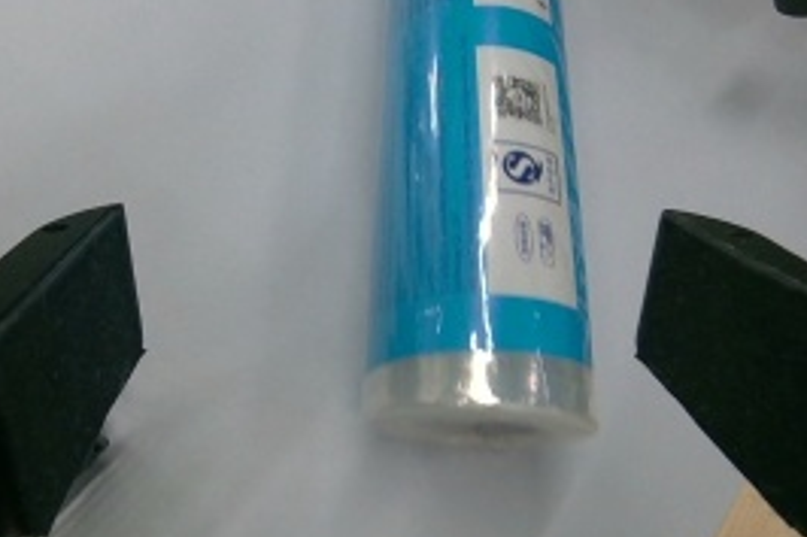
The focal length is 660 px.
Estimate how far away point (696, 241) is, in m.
0.091
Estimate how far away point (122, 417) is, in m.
0.196
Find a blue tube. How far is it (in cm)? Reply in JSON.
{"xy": [480, 183], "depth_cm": 17.0}
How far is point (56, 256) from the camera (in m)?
0.083
